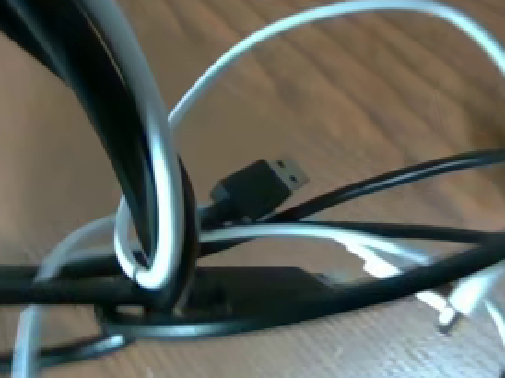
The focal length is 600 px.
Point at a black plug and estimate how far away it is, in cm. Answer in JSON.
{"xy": [260, 187], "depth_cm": 17.4}
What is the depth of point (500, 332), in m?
0.213
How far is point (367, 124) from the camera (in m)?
0.256
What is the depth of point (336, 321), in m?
0.255
